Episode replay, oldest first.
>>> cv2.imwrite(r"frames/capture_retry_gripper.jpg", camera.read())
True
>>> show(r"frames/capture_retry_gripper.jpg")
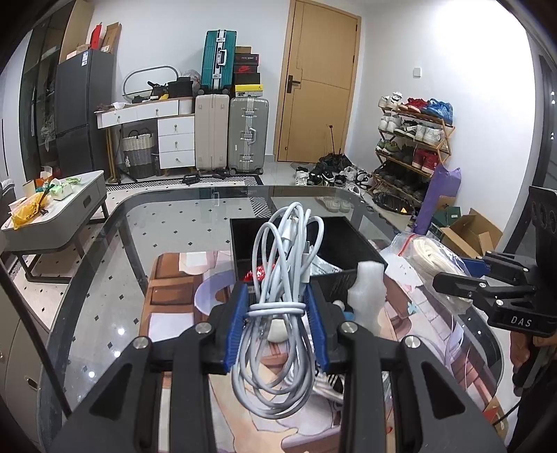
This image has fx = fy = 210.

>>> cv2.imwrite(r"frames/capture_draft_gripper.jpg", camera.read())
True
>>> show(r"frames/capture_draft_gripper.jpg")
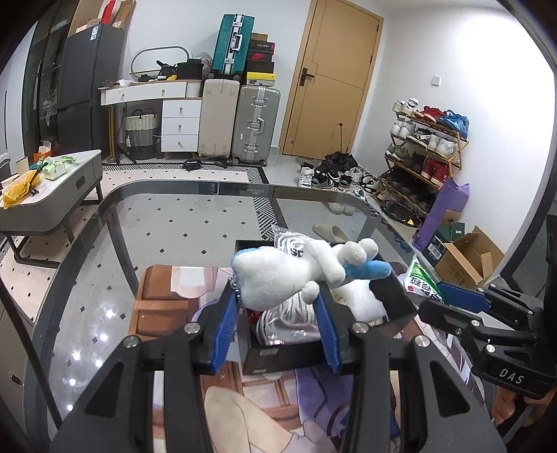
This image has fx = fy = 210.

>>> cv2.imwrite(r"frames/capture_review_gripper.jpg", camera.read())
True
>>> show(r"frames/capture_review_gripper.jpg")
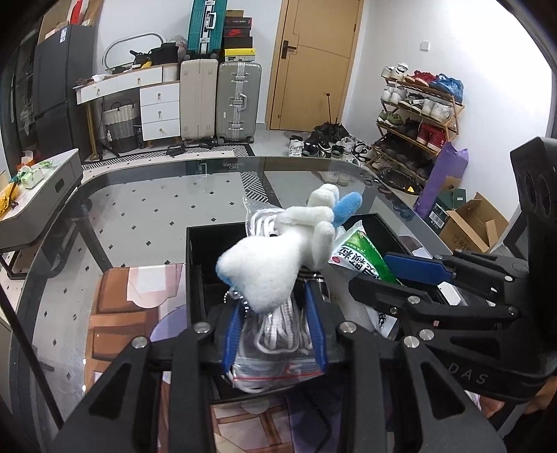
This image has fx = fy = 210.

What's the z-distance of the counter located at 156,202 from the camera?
~318 millimetres
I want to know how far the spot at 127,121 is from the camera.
~1315 millimetres
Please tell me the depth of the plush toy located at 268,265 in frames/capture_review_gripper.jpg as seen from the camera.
~99 millimetres
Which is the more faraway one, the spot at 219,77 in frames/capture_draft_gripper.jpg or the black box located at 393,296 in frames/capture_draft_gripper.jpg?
the spot at 219,77 in frames/capture_draft_gripper.jpg
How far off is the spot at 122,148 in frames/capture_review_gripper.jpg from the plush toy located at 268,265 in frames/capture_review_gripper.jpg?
~2090 millimetres
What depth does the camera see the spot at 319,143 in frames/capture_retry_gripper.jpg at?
~2441 millimetres
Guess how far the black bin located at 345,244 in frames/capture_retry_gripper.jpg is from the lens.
~311 millimetres
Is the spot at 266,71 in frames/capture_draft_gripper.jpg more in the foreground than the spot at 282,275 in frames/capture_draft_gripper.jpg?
no
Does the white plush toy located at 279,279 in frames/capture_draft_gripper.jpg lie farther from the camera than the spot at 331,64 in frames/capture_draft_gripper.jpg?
no
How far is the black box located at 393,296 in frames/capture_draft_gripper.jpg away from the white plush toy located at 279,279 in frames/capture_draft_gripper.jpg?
~174 millimetres
